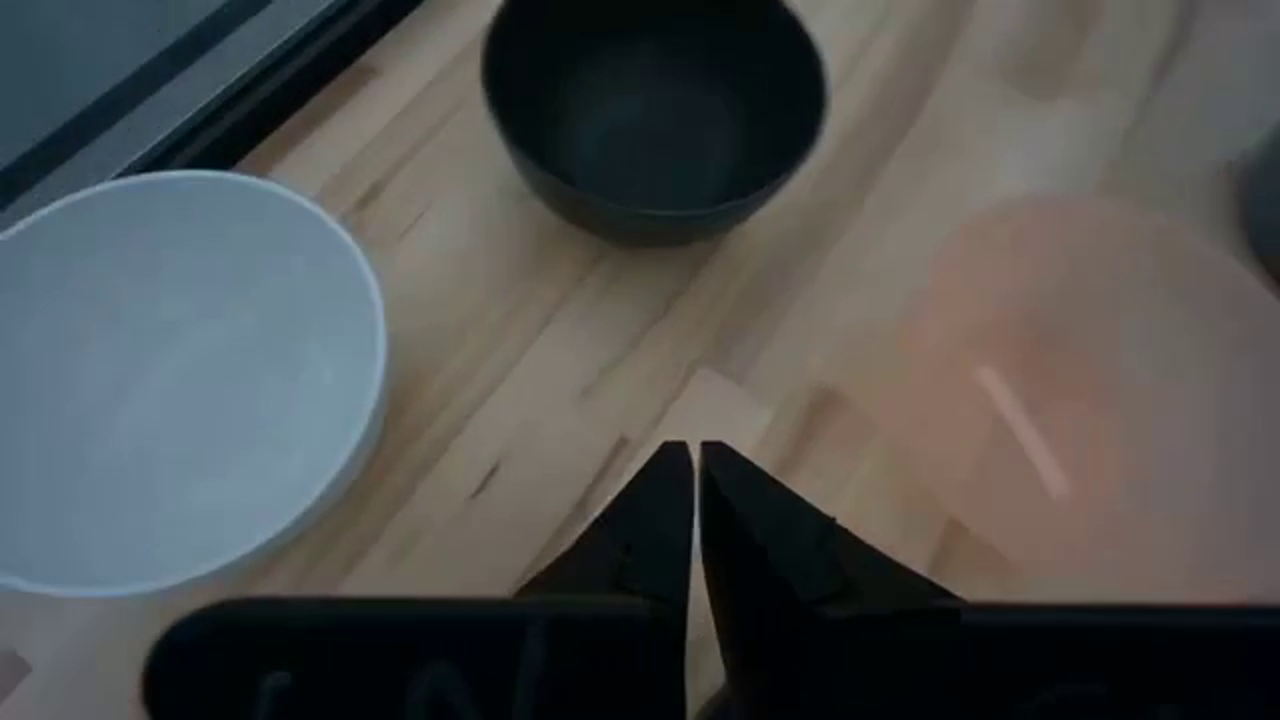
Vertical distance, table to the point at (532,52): 4.9 centimeters
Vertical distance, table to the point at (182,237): 4.9 centimeters
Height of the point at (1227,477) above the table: 3.3 centimeters
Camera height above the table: 28.7 centimeters
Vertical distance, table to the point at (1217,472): 3.0 centimeters
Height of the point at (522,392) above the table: 0.0 centimeters
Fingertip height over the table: 18.0 centimeters
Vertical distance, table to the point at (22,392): 4.2 centimeters
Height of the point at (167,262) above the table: 3.9 centimeters
